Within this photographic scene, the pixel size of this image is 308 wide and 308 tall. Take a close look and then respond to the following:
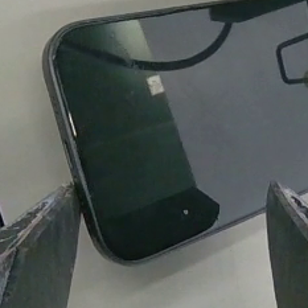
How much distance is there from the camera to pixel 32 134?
0.17m

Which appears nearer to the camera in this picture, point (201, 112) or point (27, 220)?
point (27, 220)

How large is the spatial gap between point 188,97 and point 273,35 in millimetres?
45

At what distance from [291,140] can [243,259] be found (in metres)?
0.05

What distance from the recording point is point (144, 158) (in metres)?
0.17

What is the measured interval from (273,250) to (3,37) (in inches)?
4.19

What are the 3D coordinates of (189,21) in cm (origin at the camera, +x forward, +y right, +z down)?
(18.2, 1.3, -4.7)

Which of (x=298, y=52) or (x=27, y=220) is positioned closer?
(x=27, y=220)

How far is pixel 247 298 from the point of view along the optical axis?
195mm

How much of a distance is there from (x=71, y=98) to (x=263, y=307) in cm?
10.6

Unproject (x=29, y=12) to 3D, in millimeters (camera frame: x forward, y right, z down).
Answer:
(171, -41, -47)

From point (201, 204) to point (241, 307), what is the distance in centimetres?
4.4

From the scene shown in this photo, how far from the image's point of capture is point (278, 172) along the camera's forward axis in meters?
0.20

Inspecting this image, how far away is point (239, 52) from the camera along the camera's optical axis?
0.19 m

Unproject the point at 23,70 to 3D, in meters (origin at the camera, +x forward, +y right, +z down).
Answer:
(0.170, -0.042, -0.027)

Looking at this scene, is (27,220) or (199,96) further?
(199,96)

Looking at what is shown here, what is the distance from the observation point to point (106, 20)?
0.17 meters

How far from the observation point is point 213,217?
0.18 metres

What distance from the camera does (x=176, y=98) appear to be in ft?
0.59

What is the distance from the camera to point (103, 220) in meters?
0.17

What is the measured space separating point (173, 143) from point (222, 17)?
51 millimetres
